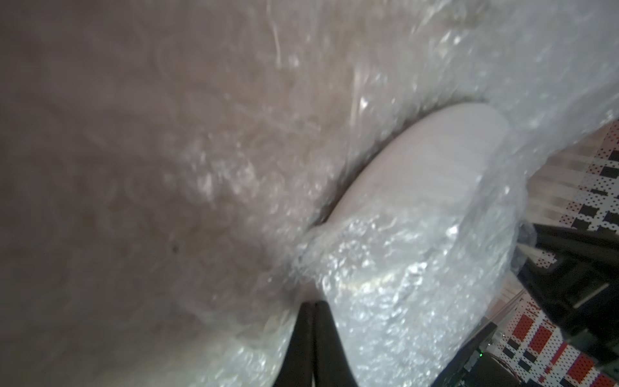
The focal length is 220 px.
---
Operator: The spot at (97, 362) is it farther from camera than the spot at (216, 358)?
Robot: No.
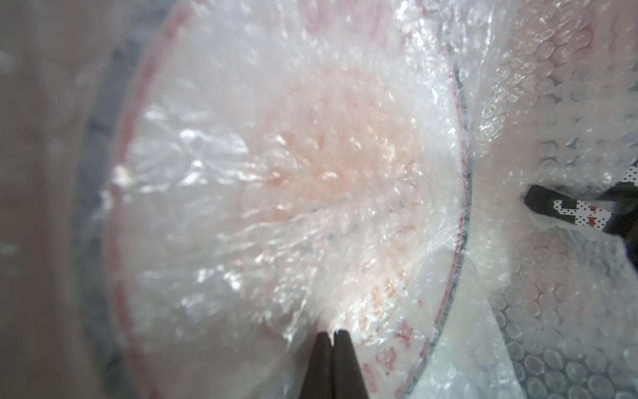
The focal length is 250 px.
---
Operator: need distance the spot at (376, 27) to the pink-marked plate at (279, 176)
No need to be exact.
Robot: The distance from the spot at (376, 27) to the pink-marked plate at (279, 176) is 66 millimetres.
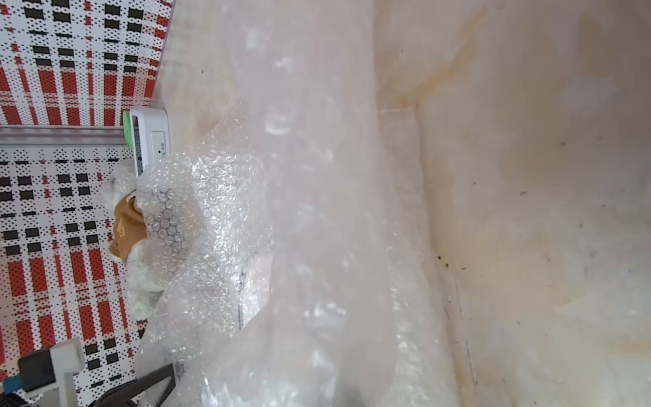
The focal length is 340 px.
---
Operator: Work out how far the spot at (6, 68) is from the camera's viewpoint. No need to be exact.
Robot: The distance between the camera and the spot at (6, 68) comes out to 616 millimetres.
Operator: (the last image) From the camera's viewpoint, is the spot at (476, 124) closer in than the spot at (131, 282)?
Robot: Yes.
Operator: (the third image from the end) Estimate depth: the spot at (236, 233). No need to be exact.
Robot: The camera is separated from the spot at (236, 233) by 76 millimetres.
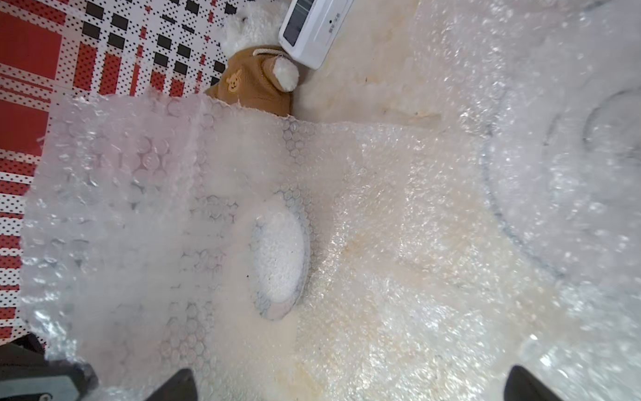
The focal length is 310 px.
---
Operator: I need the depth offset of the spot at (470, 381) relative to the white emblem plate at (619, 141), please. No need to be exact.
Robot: The depth gap between the white emblem plate at (619, 141) and the farther spot at (470, 381) is 47 millimetres.
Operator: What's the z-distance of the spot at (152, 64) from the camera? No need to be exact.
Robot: In this image, the depth of the spot at (152, 64) is roughly 614 millimetres.
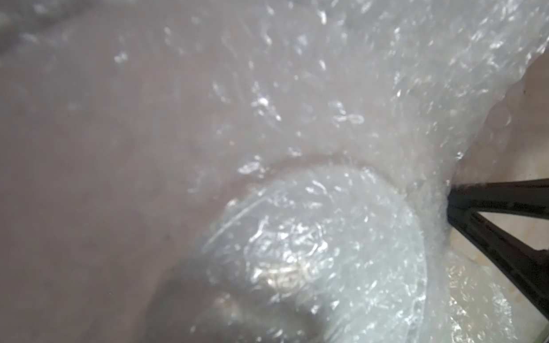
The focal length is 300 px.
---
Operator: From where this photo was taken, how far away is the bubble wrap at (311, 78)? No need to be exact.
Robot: From the lens, the bubble wrap at (311, 78) is about 87 millimetres away.
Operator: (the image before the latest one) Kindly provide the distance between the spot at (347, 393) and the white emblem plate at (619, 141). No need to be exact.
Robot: Straight-line distance, the spot at (347, 393) to the white emblem plate at (619, 141): 316 millimetres.
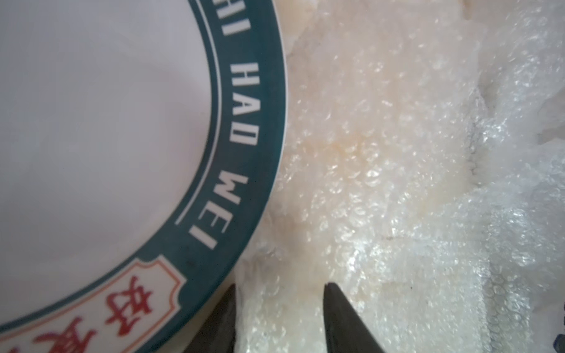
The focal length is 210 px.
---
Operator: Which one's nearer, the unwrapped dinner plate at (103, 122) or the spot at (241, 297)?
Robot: In the depth comparison of the unwrapped dinner plate at (103, 122) and the spot at (241, 297), the closer one is the unwrapped dinner plate at (103, 122).
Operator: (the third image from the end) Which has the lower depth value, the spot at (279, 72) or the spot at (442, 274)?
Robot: Comparing the spot at (279, 72) with the spot at (442, 274), the nearer to the camera is the spot at (442, 274).
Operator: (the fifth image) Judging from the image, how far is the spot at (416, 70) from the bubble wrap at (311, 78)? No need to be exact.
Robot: The distance from the spot at (416, 70) to the bubble wrap at (311, 78) is 44 millimetres.
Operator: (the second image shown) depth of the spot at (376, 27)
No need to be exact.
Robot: The spot at (376, 27) has a depth from the camera of 95 millimetres.
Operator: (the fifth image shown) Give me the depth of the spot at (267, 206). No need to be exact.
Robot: Seen from the camera, the spot at (267, 206) lies at a depth of 78 millimetres.
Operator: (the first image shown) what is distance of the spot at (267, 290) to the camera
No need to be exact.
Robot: The spot at (267, 290) has a depth from the camera of 93 millimetres.
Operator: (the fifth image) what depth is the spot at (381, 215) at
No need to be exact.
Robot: Along the camera's viewing axis, the spot at (381, 215) is 100 millimetres out.
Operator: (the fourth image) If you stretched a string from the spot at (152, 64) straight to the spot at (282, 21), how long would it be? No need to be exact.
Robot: A string stretched from the spot at (152, 64) to the spot at (282, 21) would measure 271 millimetres.
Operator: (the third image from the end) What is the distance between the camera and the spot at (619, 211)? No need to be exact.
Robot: The spot at (619, 211) has a depth from the camera of 178 millimetres.
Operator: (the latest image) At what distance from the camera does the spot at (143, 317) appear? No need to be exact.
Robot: Seen from the camera, the spot at (143, 317) lies at a depth of 71 millimetres.
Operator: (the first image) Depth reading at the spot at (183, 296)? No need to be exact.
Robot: Looking through the camera, the spot at (183, 296) is about 75 millimetres away.
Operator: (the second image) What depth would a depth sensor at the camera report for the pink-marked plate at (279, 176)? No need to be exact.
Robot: The pink-marked plate at (279, 176) sits 80 millimetres from the camera.
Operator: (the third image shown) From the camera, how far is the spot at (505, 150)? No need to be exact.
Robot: Relative to the camera, the spot at (505, 150) sits at a depth of 144 millimetres.
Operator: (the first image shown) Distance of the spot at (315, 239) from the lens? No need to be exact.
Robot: The distance between the camera and the spot at (315, 239) comes out to 93 millimetres.
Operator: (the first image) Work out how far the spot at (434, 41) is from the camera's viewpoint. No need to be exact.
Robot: Along the camera's viewing axis, the spot at (434, 41) is 85 millimetres out.
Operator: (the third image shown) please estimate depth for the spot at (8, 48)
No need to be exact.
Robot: The depth of the spot at (8, 48) is 581 millimetres.
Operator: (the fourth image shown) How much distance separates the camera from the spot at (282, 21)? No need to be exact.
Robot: The distance between the lens and the spot at (282, 21) is 518 millimetres.
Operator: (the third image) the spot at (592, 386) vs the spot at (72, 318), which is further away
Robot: Between the spot at (592, 386) and the spot at (72, 318), the object deeper in the scene is the spot at (72, 318).
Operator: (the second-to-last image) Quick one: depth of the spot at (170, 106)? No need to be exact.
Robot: The depth of the spot at (170, 106) is 75 millimetres.
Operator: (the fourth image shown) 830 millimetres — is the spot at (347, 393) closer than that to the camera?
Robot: Yes.
